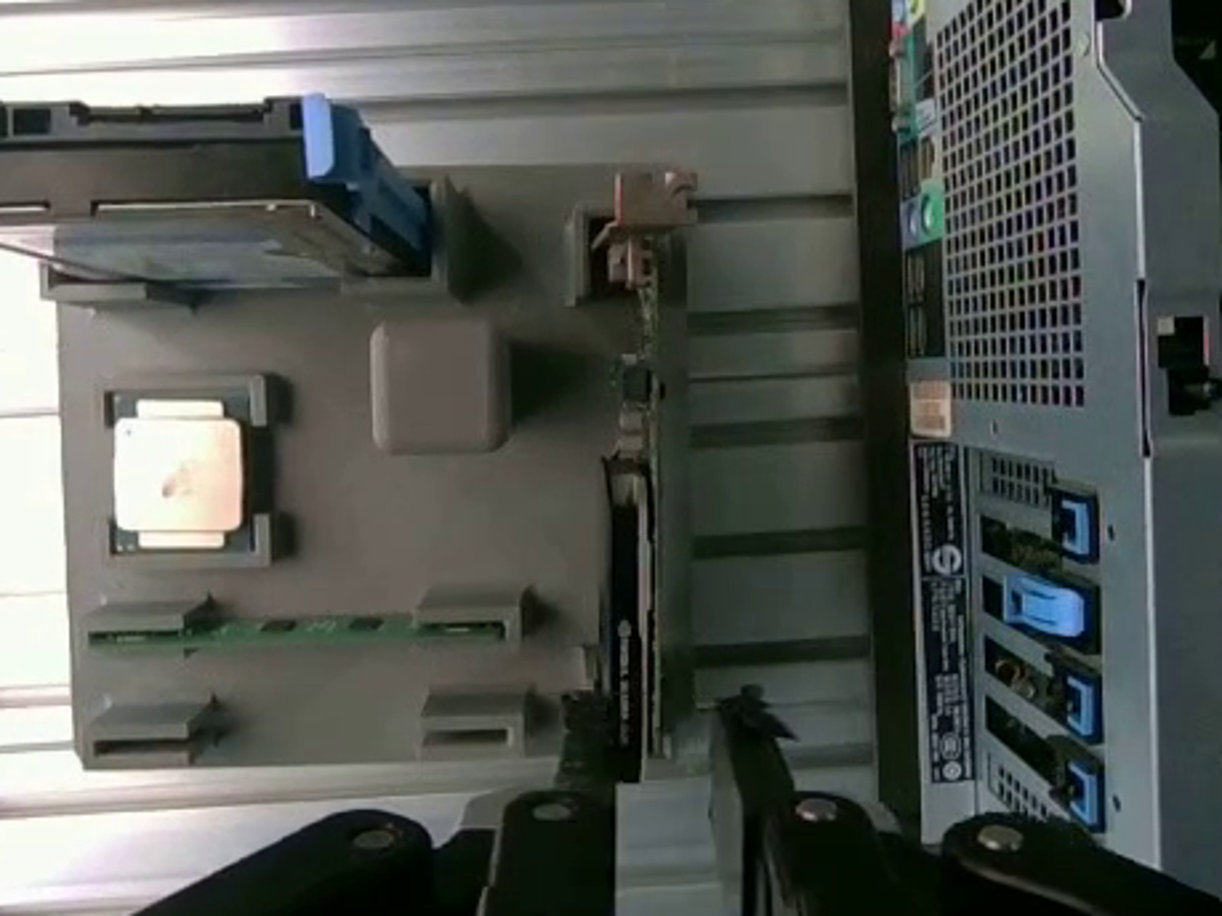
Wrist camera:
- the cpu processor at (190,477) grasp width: 5 centimetres
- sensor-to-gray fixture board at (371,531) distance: 37 centimetres
